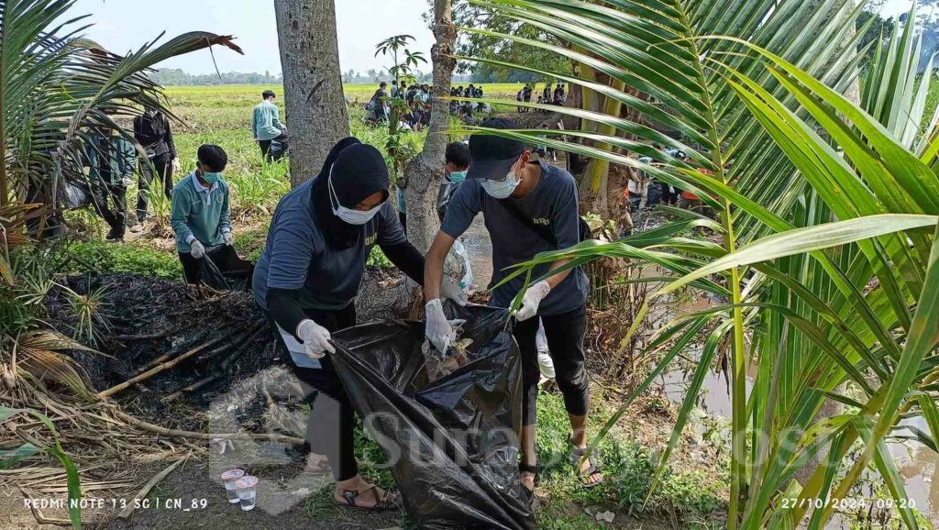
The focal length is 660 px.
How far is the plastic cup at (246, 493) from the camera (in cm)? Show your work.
Edge pixels: (246, 475), (246, 511)
Physical size ≈ 14.4 cm
Size in pixels = 511 − 475 = 36 px
Depth = focal length × physical size ÷ size in pixels = 660 × 14.4 ÷ 36 = 264.0 cm
